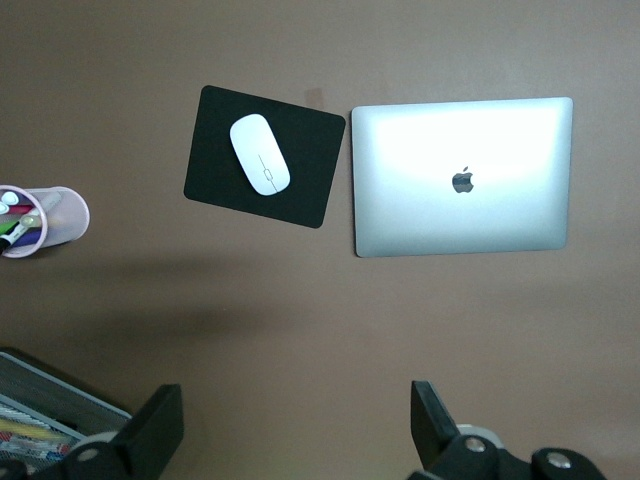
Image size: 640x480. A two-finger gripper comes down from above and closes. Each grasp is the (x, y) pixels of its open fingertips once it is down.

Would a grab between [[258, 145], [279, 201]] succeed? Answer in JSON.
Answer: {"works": false, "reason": "finger_hits_object"}

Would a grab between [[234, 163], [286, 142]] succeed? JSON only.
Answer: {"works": true}

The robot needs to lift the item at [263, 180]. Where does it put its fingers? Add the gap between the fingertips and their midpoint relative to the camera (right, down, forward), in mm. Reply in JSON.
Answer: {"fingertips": [[237, 167], [286, 144]], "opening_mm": 77, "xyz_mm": [-86, -123, 542]}

